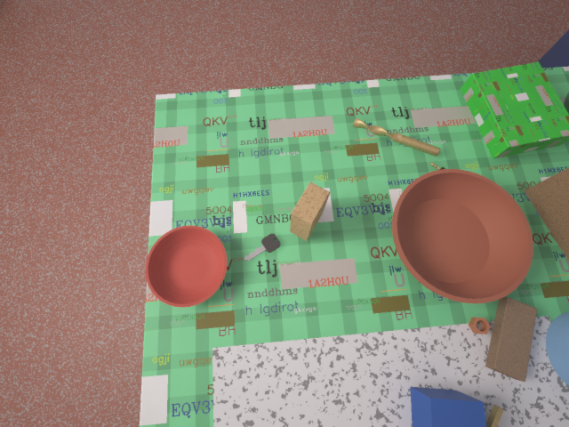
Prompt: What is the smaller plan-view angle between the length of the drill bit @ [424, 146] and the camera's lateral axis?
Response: 23 degrees.

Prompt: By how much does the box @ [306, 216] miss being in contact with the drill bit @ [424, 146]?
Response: 12.4 centimetres.

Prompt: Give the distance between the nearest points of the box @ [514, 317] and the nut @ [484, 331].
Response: 0.7 centimetres.

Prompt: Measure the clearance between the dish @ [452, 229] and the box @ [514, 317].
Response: 1.8 centimetres.

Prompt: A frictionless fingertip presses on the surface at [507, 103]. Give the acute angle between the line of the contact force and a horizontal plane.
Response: 90 degrees.

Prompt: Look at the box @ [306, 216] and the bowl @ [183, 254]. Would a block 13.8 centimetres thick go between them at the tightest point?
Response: Nope.

